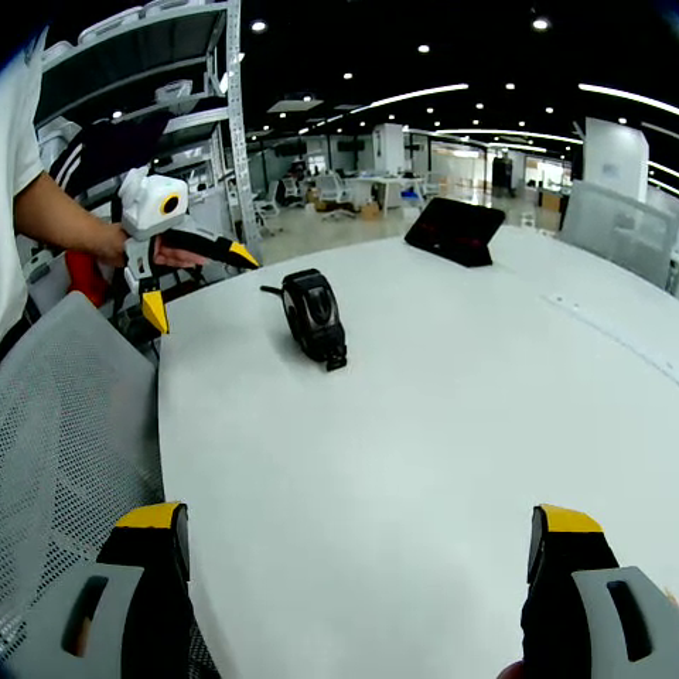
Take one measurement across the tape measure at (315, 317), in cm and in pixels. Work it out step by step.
Actual size ≈ 11.4 cm
Edge pixels: (287, 274), (346, 363)
Size in the image = √((346 - 287)² + (363 - 274)²) = 107 px
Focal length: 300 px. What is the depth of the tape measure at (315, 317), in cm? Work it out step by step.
Depth = focal length · actual size / size in the image = 300 · 11.4 / 107 = 32.0 cm
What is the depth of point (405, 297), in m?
0.431
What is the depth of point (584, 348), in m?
0.309
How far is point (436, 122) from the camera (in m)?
4.414
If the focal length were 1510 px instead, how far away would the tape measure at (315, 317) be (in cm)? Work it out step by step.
Depth = focal length · actual size / size in the image = 1510 · 11.4 / 107 = 160.9 cm
